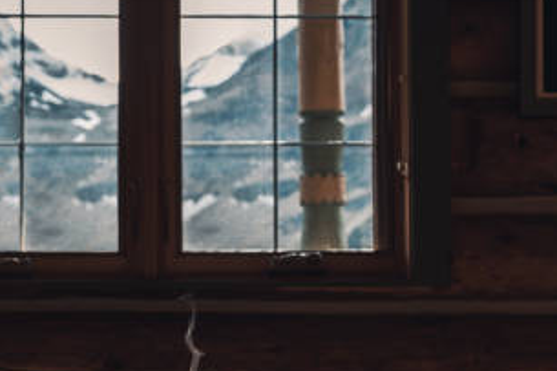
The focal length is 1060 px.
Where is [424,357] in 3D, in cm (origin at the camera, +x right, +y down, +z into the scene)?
(42, 49, 310)

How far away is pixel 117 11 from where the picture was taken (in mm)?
3147

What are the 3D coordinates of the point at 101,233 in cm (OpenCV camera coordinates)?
(-52, 14, 311)

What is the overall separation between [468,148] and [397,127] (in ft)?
0.70

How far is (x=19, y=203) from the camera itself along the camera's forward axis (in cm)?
310

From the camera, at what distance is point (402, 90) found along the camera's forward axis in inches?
125

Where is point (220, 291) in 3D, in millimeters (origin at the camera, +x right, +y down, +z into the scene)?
(-168, 304, 3036)

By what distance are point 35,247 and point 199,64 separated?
0.73 metres

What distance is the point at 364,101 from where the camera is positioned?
325 cm

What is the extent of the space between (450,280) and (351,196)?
383 mm

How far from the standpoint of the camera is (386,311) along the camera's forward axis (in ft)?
10.1

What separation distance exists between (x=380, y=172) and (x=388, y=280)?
33cm

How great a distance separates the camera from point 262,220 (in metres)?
3.18

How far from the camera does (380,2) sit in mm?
3242

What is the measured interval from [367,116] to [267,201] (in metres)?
0.40

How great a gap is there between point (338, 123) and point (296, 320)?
61cm

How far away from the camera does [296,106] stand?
3214mm

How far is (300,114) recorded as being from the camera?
3.21m
